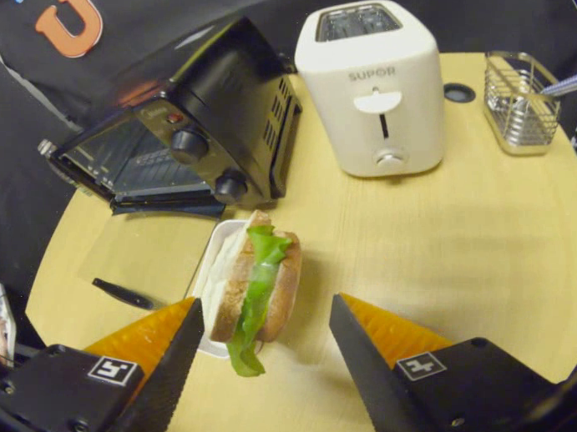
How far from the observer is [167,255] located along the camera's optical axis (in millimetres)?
343

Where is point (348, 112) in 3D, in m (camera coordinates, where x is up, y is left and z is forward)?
(0.101, -0.055, 0.214)

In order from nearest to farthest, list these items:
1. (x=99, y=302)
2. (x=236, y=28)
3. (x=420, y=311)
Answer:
(x=420, y=311) < (x=236, y=28) < (x=99, y=302)

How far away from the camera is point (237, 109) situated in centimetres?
24.8

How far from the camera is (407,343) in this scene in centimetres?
9.3

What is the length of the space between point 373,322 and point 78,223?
2.424 feet

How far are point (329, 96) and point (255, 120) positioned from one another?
0.10m

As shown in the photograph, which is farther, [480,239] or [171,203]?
[171,203]

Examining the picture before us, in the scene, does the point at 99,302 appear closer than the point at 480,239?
No

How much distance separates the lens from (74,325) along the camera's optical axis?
340mm

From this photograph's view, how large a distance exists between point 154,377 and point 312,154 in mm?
330

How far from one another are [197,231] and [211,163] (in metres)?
0.13

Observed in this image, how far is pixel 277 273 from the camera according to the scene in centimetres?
16.1

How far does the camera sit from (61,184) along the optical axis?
0.84m

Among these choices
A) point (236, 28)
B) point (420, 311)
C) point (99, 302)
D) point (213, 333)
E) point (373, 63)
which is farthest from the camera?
point (99, 302)

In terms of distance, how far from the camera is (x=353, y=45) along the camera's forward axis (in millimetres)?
170

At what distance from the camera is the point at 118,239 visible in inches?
16.43

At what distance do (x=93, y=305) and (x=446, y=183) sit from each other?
0.56m

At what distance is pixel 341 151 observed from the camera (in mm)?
267

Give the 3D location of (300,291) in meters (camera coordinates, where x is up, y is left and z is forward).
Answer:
(-0.083, -0.013, 0.252)

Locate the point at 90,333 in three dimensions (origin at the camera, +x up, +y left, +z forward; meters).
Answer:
(-0.237, 0.319, 0.316)

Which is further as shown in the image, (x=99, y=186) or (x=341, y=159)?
(x=99, y=186)

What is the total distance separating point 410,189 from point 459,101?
20.4 centimetres
